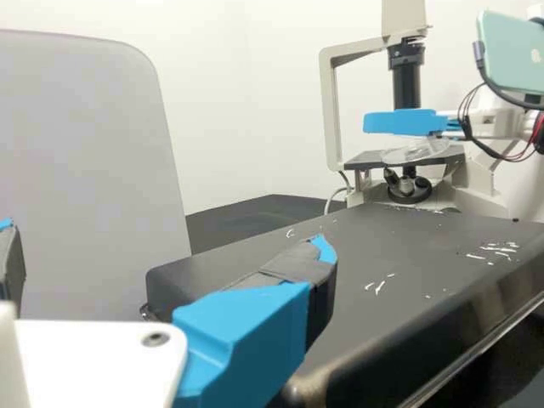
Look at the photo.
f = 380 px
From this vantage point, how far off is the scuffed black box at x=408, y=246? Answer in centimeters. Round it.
36 centimeters.
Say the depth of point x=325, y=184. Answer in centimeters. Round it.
119 centimeters.
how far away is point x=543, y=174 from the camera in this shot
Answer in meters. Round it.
0.67 meters.
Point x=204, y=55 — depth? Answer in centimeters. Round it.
119 centimeters.
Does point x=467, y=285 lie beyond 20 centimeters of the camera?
Yes.
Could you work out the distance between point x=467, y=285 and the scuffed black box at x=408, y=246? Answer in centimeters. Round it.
8 centimeters.
